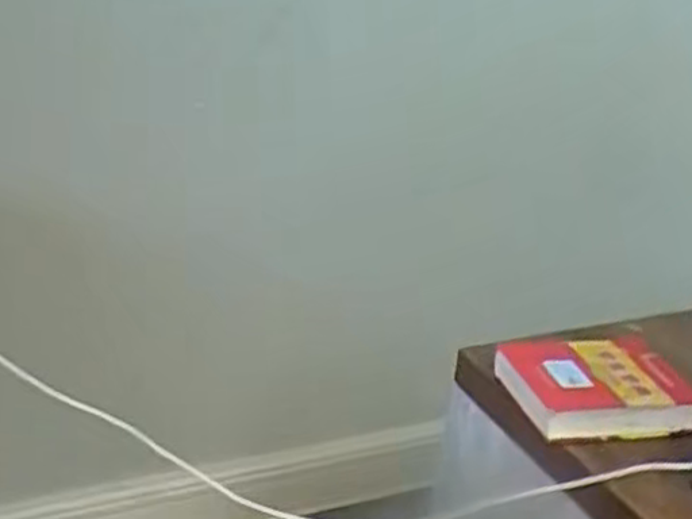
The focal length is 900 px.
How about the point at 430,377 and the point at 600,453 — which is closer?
the point at 600,453

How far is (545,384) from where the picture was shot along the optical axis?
0.799 meters

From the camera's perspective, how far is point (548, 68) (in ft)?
2.209

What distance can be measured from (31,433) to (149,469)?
0.487 ft

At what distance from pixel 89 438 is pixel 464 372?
18.50 inches

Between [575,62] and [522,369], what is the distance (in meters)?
0.268

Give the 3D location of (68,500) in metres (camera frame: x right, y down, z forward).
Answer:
(-0.336, 0.292, 1.081)

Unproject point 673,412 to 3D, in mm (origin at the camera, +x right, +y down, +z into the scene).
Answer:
(274, 128, 769)

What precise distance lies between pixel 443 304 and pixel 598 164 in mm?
217

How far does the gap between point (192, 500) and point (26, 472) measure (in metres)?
0.206

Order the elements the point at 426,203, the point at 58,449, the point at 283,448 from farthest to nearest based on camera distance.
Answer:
the point at 283,448, the point at 58,449, the point at 426,203

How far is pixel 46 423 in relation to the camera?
3.428 feet

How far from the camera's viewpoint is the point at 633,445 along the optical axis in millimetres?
795

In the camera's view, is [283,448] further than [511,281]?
Yes

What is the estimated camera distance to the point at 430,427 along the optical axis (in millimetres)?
1226

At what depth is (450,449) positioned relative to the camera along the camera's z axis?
935 mm

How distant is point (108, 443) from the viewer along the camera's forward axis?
3.505ft

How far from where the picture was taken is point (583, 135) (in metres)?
0.797

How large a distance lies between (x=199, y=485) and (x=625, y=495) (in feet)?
1.965

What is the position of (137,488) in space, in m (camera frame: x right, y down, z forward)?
(-0.258, 0.283, 1.108)

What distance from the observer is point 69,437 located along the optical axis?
1057mm

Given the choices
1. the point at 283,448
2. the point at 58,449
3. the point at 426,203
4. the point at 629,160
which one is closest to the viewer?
the point at 426,203
